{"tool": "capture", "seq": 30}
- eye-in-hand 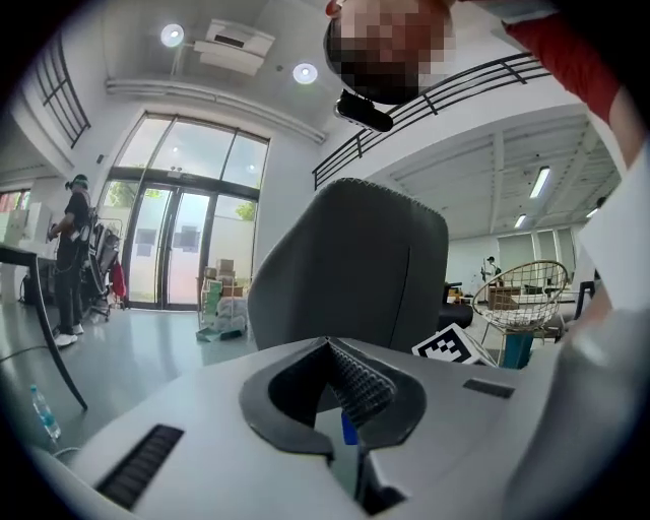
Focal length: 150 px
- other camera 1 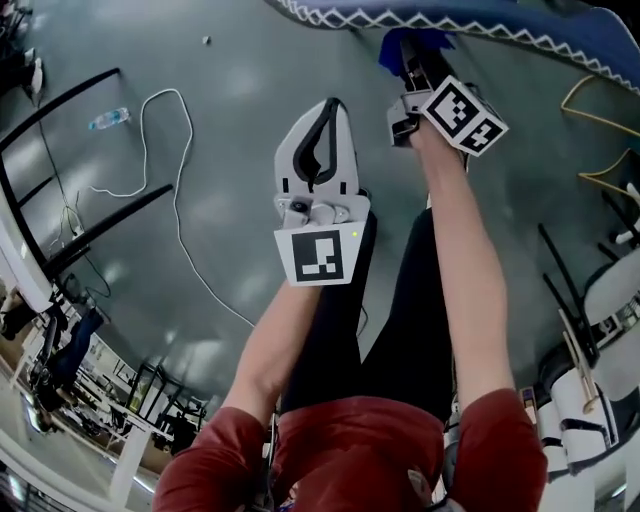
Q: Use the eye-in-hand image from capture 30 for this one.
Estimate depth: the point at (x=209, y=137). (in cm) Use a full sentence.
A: From where the picture was taken, the point at (x=209, y=137) is about 238 centimetres away.
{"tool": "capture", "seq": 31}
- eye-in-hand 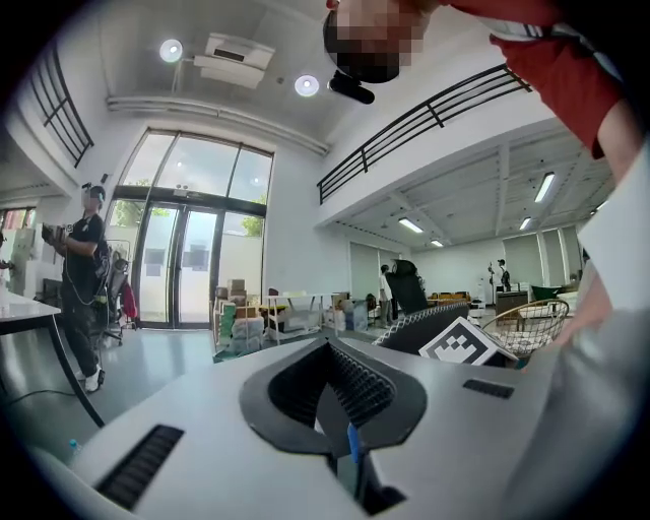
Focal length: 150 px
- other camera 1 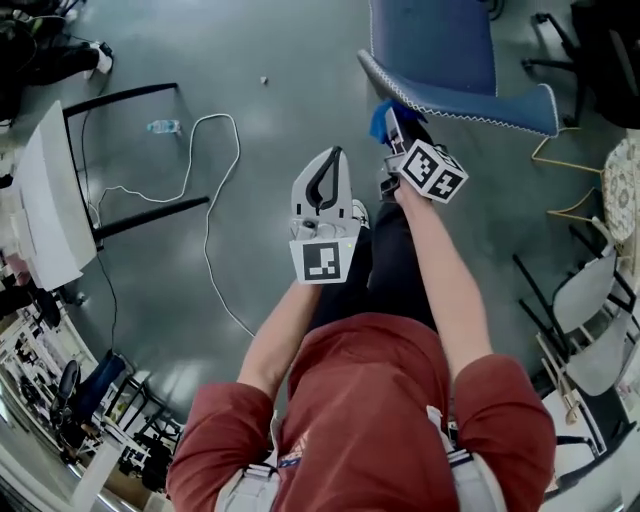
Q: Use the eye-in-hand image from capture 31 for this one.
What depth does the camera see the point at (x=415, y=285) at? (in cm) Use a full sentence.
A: The point at (x=415, y=285) has a depth from the camera of 136 centimetres.
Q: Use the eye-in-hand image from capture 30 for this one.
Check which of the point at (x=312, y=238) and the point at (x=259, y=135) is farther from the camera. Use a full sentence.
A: Comparing how far the point at (x=312, y=238) and the point at (x=259, y=135) are from the camera, the farther is the point at (x=259, y=135).
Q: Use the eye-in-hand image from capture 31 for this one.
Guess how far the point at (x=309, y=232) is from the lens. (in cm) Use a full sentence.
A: Looking through the camera, the point at (x=309, y=232) is about 350 centimetres away.
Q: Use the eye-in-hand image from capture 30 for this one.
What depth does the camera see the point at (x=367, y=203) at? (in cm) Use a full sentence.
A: The point at (x=367, y=203) has a depth from the camera of 19 centimetres.
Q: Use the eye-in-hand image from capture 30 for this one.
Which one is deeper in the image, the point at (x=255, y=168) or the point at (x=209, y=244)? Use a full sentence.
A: Between the point at (x=209, y=244) and the point at (x=255, y=168), the object deeper in the scene is the point at (x=255, y=168).
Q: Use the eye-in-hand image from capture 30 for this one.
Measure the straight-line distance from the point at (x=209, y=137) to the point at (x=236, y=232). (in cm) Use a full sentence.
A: The point at (x=209, y=137) and the point at (x=236, y=232) sit about 239 centimetres from each other.
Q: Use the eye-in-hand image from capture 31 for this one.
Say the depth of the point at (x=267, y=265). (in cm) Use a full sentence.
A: The estimated depth of the point at (x=267, y=265) from the camera is 287 centimetres.
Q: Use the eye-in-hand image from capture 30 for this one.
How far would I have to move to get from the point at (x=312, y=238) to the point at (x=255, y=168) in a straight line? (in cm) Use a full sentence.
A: The distance of the point at (x=312, y=238) from the point at (x=255, y=168) is about 394 centimetres.
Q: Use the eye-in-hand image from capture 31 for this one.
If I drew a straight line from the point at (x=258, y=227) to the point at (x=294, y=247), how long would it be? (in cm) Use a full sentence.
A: Going straight from the point at (x=258, y=227) to the point at (x=294, y=247) covers 90 centimetres.
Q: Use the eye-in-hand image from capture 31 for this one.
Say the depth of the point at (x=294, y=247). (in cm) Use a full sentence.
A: From the lens, the point at (x=294, y=247) is about 324 centimetres away.
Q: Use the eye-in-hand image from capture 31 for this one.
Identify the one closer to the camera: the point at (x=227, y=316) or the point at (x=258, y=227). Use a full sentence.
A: Between the point at (x=227, y=316) and the point at (x=258, y=227), the one more in the foreground is the point at (x=227, y=316).
